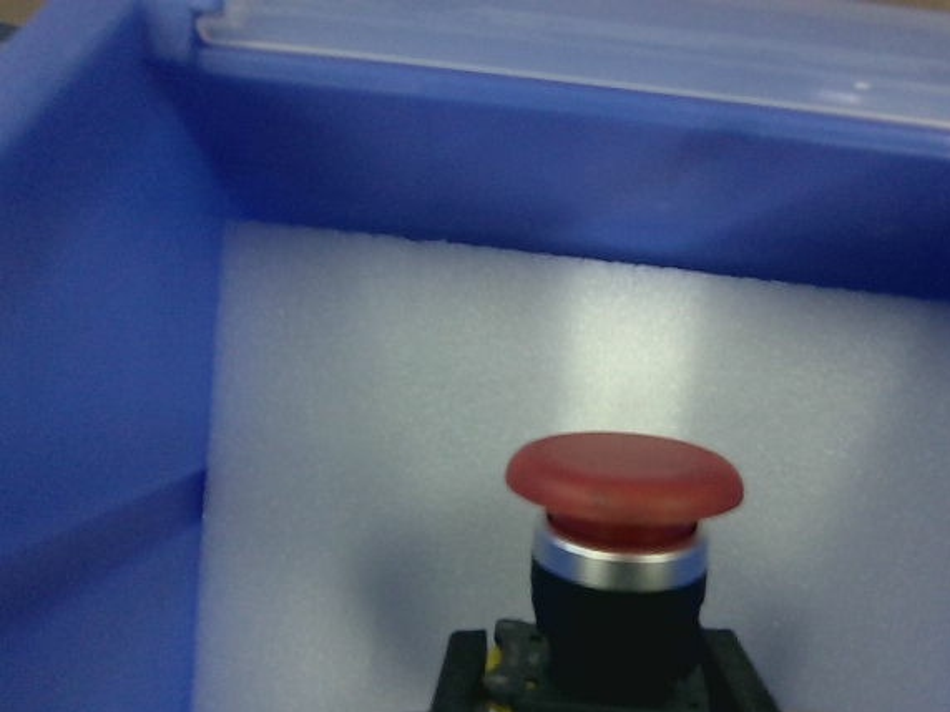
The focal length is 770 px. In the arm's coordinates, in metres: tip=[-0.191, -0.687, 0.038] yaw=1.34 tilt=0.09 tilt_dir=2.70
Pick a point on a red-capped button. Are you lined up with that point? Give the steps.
Red-capped button: pixel (618, 490)
Spot straight below the gripper: (591, 676)
Offset right in the image ≈ 0.004 m
Offset up in the image ≈ 0.042 m
Image right, in the arm's axes = (cos(yaw), sin(yaw)) = (cos(1.34), sin(1.34)) = (0.229, 0.973)
Image up, in the arm's axes = (-sin(yaw), cos(yaw)) = (-0.973, 0.229)
Move = offset right * image right + offset up * image up = 0.004 * (0.229, 0.973) + 0.042 * (-0.973, 0.229) = (-0.040, 0.014) m
New position = tip + move = (-0.191, -0.687) + (-0.040, 0.014) = (-0.231, -0.673) m
Length of the move = sqrt((-0.040)^2 + 0.014^2) = 0.042 m
Lined up (within 0.02 m)? 0.042 >= 0.02, so no
